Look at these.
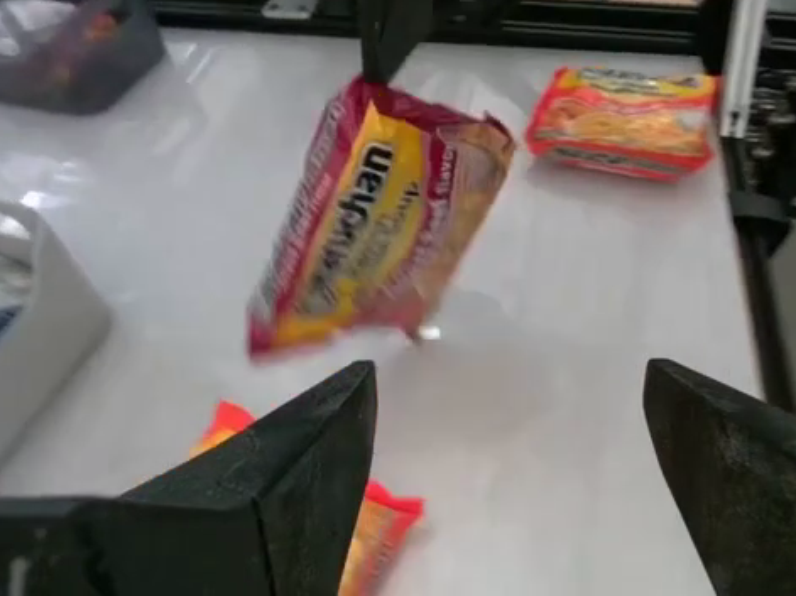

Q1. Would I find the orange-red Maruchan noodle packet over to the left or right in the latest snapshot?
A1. right

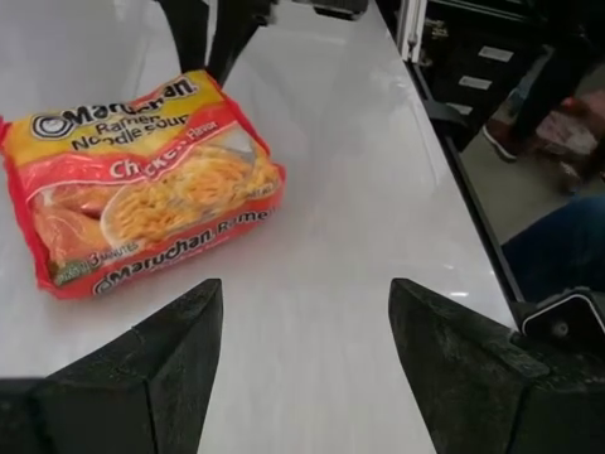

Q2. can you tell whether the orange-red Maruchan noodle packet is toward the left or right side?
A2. left

